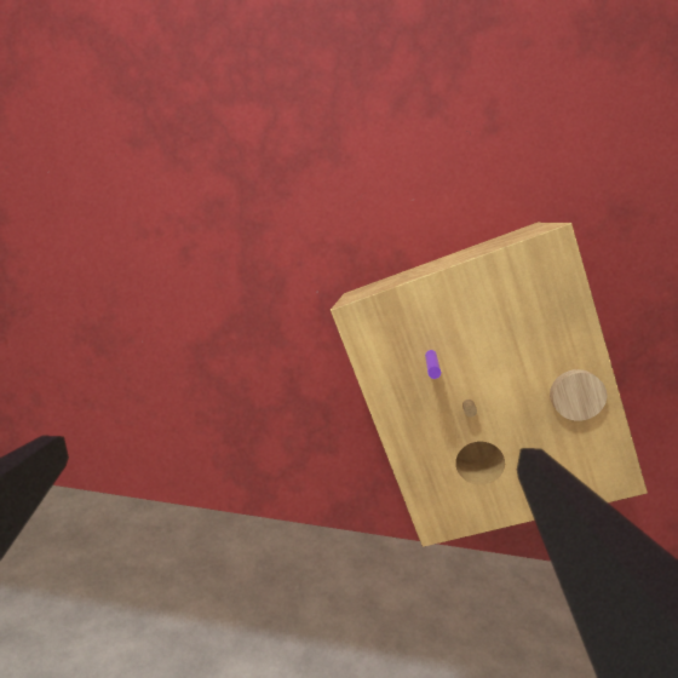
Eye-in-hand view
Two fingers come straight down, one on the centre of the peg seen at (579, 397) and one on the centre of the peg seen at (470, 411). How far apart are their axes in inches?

2.4 inches

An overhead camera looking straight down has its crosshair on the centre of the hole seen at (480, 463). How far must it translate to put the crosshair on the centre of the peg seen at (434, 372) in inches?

3.0 inches

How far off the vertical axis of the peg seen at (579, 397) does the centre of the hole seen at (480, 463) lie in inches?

2.8 inches

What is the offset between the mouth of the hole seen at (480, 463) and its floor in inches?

1.2 inches

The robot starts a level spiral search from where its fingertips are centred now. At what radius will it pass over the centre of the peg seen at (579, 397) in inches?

5.3 inches

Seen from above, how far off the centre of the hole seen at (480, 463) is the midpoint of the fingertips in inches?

4.9 inches

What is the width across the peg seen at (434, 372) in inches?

0.3 inches

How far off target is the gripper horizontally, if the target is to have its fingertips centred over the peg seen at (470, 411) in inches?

3.5 inches

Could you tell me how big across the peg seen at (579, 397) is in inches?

1.1 inches

